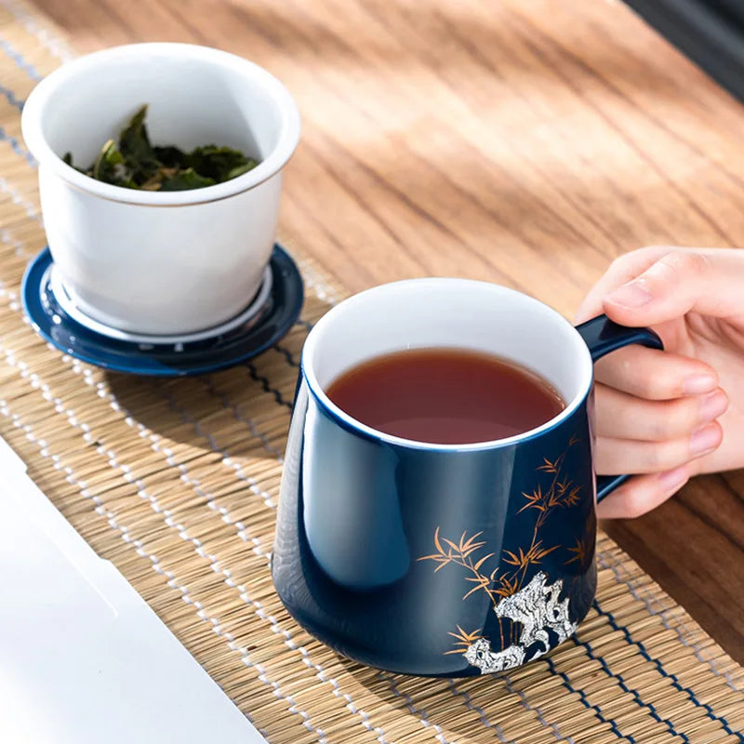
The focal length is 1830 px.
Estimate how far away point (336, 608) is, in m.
0.530
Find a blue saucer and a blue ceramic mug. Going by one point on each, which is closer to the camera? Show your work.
Blue saucer: at (166, 353), depth ≈ 63.2 cm
Blue ceramic mug: at (443, 505), depth ≈ 49.9 cm
Comparison: 49.9 < 63.2
Closer: blue ceramic mug
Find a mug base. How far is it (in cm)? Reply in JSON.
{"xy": [418, 658], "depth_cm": 52.5}
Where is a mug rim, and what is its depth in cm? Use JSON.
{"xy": [419, 445], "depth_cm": 49.2}
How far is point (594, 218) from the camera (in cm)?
75.0
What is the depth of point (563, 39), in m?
0.859
